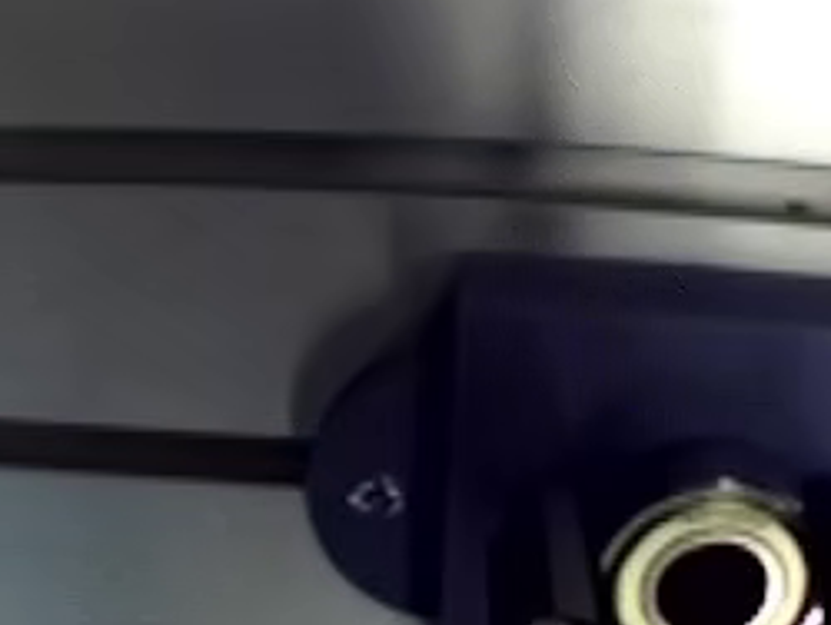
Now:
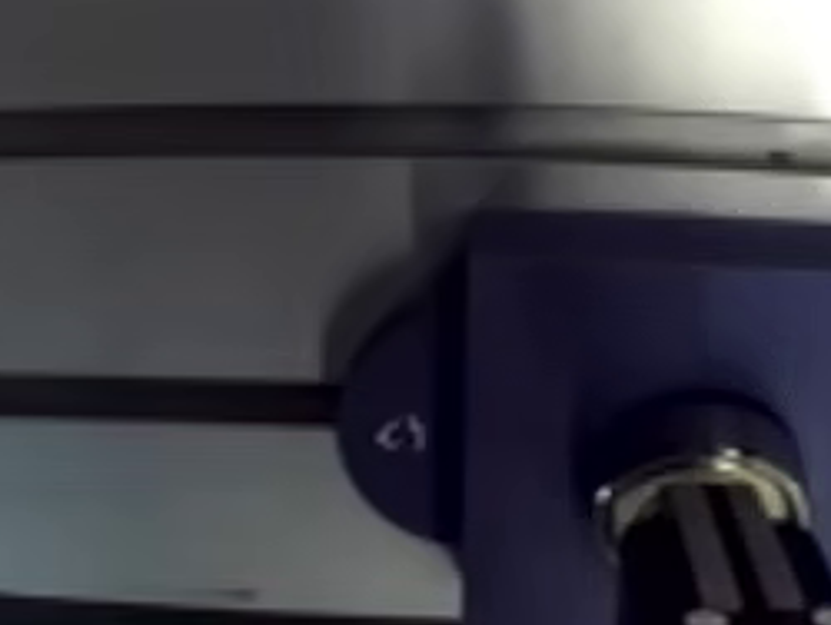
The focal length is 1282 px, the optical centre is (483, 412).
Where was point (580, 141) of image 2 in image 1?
[585, 183]
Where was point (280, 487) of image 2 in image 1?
[245, 549]
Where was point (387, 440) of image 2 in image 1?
[360, 502]
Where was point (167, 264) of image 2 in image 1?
[129, 303]
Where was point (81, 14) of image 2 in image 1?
[46, 26]
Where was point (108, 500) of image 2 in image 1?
[58, 557]
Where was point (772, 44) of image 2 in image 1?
[796, 83]
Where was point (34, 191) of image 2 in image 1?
out of view
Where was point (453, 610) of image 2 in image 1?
out of view
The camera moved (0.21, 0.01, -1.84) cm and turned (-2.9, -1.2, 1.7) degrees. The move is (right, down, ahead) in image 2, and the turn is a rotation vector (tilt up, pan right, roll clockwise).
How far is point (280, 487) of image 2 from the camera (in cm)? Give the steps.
In image 1: (245, 549)
Lens distortion: small
With the camera's turn undone = (245, 549) rotated by (2.9, 1.2, -1.7) degrees = (277, 490)
Shift in x = 277 − 280 = -3 px, too small to triangulate
Depth by eye ≈ 23.3 cm
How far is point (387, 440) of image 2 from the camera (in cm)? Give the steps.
In image 1: (360, 502)
Lens distortion: small
With the camera's turn undone = (360, 502) rotated by (2.9, 1.2, -1.7) degrees = (389, 440)
Shift in x = 389 − 387 = 2 px, too small to triangulate
Depth by eye ≈ 21.7 cm
